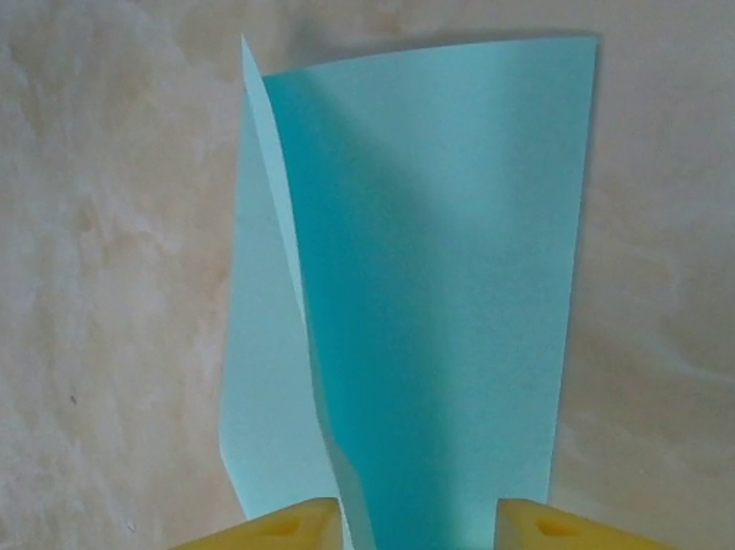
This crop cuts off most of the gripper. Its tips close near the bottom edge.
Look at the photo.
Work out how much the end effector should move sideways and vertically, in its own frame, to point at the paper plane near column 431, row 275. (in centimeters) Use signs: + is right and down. 0.3, -2.7
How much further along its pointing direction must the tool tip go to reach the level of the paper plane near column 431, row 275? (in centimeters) 4.1
